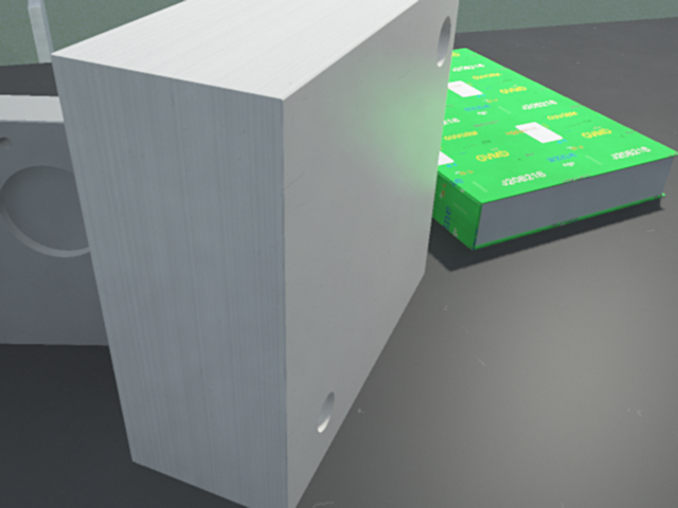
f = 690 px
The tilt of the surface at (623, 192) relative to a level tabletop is 90°.
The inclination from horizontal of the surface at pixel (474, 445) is 0°.
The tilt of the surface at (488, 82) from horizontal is 0°.
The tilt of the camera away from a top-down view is 56°.
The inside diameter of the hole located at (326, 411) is 0.6 in.
